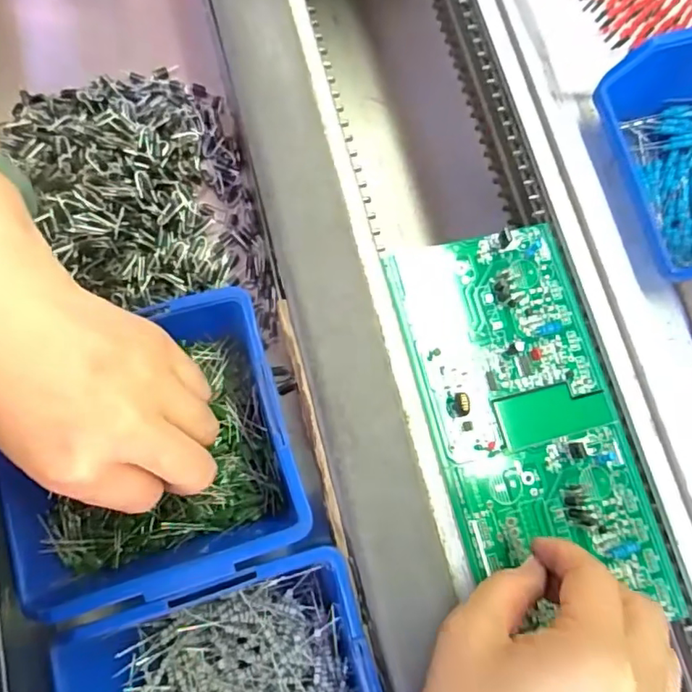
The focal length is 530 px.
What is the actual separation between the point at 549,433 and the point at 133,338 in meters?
0.199

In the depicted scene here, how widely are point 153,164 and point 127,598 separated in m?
0.232

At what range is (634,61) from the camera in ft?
0.862

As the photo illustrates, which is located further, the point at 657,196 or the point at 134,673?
the point at 657,196

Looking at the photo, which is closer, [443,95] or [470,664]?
[470,664]

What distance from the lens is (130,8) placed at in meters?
0.437

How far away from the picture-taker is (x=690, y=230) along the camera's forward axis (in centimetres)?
28.3

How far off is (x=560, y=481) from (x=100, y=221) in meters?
0.281

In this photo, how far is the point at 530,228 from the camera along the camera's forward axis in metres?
0.289

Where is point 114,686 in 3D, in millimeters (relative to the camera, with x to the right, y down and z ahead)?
(-105, 156, 244)

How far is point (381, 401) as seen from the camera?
9.70 inches

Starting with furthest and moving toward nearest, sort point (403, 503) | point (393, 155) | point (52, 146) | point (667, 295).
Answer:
point (393, 155), point (52, 146), point (667, 295), point (403, 503)

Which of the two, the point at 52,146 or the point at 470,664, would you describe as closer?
the point at 470,664

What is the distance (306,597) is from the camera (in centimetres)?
26.4

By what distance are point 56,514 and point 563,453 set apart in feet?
0.815

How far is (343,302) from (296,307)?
0.077 ft

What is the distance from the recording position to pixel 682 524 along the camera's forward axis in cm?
25.2

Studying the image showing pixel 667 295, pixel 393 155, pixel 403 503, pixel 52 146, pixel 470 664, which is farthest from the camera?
pixel 393 155

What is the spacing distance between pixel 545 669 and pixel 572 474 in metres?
0.113

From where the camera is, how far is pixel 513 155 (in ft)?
1.003

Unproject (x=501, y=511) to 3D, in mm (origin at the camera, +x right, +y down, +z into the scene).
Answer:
(75, 79, 255)

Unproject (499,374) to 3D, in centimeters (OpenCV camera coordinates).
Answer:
(7.8, 1.5, 26.9)

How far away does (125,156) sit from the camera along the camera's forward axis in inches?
12.29
